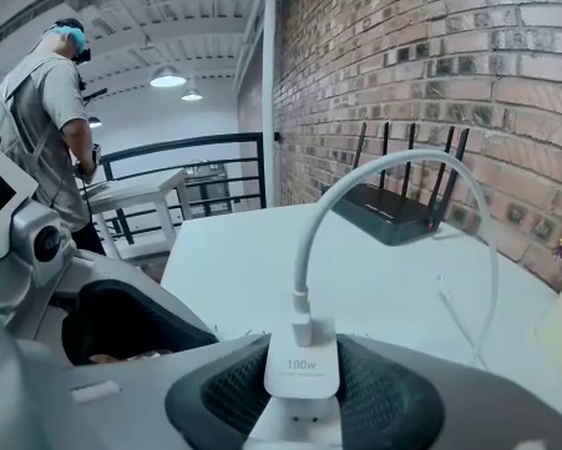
depth order the surface at column 257, row 160 vs the surface at column 401, row 136 - farther = the surface at column 257, row 160
white charger position in the image = column 302, row 373
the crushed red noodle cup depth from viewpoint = not in the image
